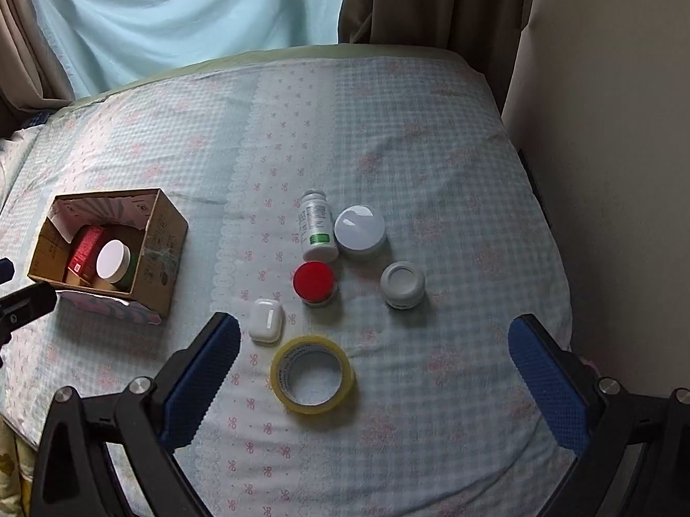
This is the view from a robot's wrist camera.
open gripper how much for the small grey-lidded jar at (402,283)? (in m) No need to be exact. Around 0.05 m
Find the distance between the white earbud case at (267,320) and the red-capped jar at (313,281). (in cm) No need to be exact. Around 8 cm
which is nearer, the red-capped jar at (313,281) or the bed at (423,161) The red-capped jar
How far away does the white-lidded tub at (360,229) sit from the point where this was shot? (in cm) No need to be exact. Around 42 cm
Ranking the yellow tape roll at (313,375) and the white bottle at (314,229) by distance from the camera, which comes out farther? The white bottle
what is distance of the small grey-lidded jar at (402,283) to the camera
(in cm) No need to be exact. Around 38 cm
